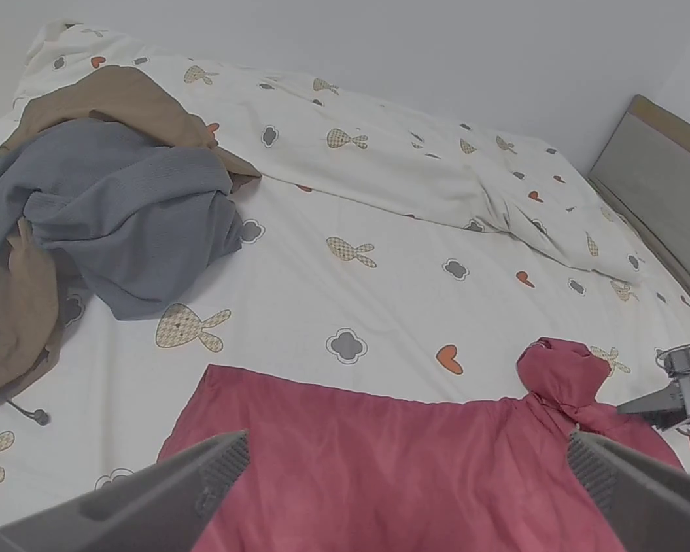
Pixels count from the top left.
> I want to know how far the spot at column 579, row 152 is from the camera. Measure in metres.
1.122 metres
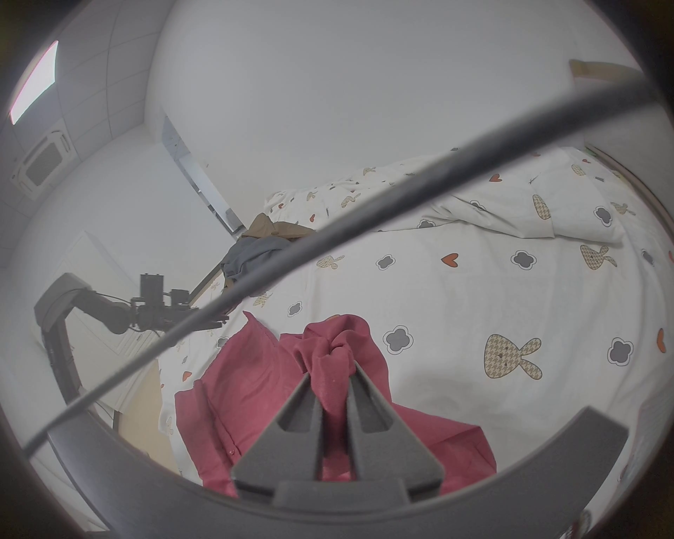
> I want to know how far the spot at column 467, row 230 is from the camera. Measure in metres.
0.351 metres
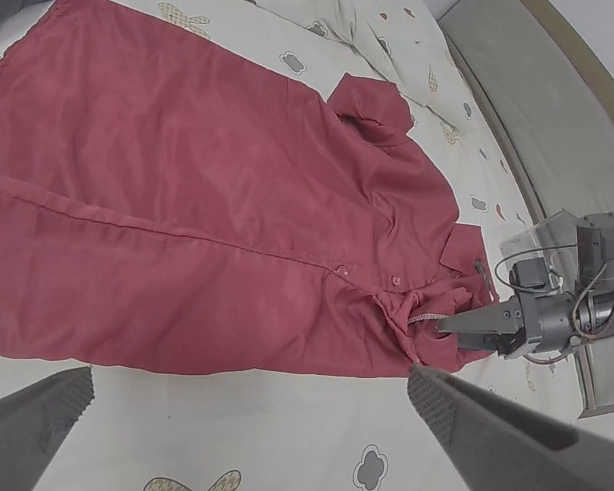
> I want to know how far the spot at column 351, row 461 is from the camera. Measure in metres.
0.289 metres
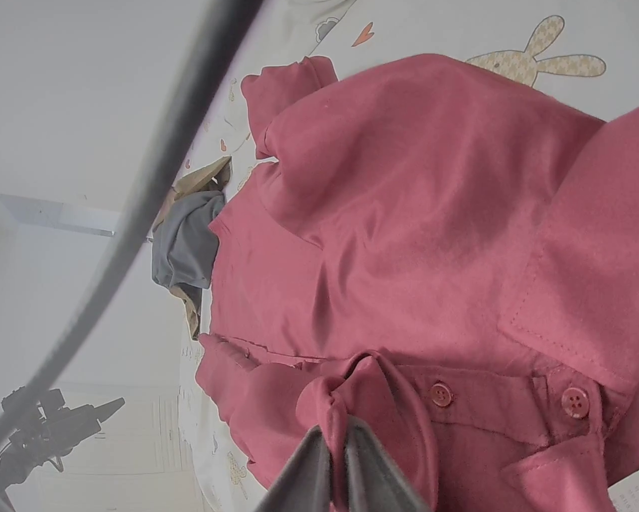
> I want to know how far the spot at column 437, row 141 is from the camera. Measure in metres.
0.096 metres
